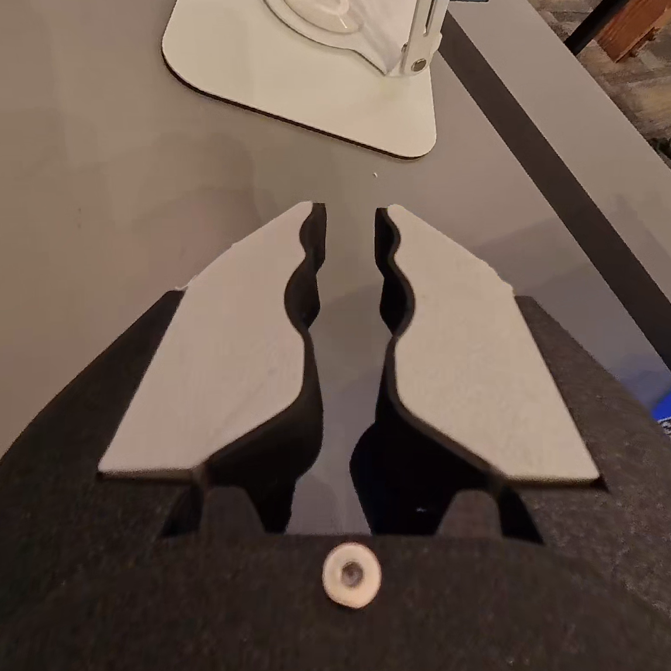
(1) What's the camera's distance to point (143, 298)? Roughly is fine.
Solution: 19 centimetres.
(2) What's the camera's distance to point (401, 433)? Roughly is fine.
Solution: 7 centimetres.
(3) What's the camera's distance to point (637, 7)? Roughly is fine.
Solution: 194 centimetres.
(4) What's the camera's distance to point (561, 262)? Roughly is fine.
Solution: 29 centimetres.
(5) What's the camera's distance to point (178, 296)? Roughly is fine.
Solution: 9 centimetres.
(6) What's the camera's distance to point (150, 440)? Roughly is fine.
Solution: 7 centimetres.
